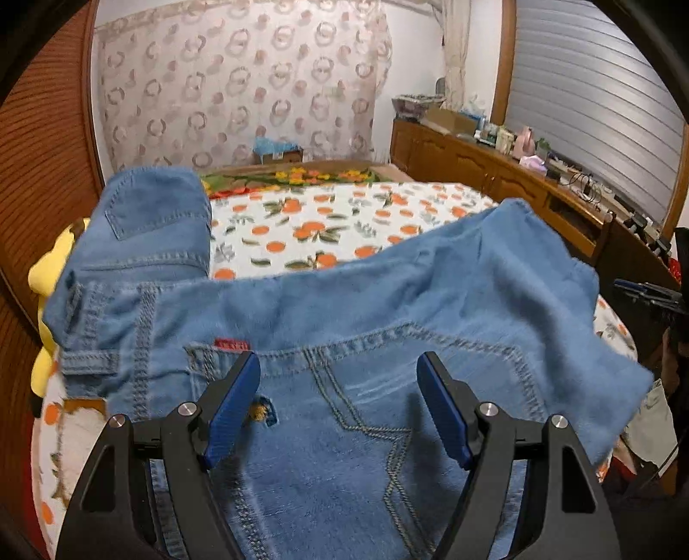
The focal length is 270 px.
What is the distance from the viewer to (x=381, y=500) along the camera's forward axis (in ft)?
0.289

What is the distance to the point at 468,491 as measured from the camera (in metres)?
0.044

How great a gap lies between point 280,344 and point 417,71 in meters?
2.443

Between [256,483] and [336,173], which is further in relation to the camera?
[336,173]

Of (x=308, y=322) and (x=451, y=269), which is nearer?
(x=308, y=322)

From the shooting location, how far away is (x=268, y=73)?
1347 millimetres

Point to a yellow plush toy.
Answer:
[47, 267]

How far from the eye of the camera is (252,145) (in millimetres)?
1663

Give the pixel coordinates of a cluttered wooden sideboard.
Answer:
(495, 163)

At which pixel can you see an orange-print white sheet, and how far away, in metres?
(327, 214), 0.322 metres

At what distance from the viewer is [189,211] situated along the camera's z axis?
22.7 centimetres

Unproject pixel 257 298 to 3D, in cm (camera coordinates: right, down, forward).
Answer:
(-5.1, 0.6, 16.3)

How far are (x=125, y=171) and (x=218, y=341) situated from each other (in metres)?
0.309

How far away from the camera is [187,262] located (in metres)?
0.175

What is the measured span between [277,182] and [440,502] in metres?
1.148

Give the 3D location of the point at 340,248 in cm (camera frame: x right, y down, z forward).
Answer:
(0.2, -4.1, 27.2)

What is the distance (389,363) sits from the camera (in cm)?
14.8

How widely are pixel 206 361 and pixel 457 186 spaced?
512 millimetres

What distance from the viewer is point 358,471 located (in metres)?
0.100

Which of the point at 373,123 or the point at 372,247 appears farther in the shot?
the point at 373,123
